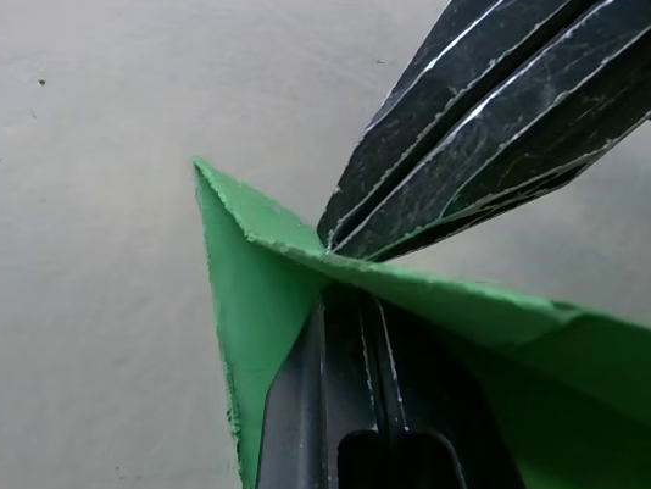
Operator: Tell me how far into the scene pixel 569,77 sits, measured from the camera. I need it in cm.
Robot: 6.1 centimetres
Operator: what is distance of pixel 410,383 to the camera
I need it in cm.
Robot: 6.3 centimetres
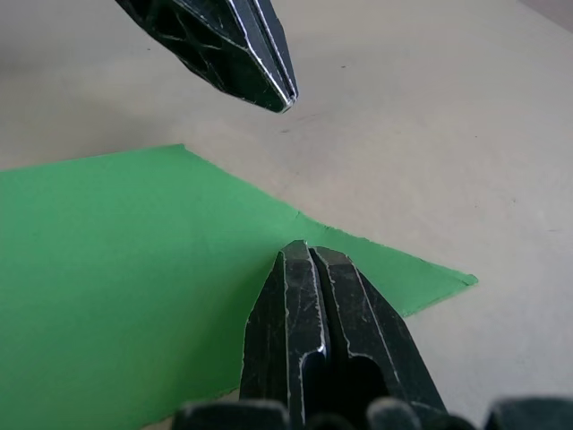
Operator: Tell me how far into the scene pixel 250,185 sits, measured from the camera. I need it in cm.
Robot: 12.2 centimetres
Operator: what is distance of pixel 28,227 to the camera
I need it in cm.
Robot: 9.9 centimetres
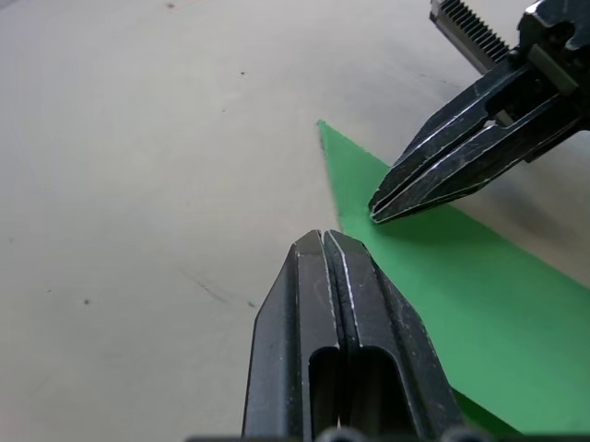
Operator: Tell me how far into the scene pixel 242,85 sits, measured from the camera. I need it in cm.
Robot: 16.8 centimetres
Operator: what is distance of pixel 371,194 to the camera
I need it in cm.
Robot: 13.8 centimetres
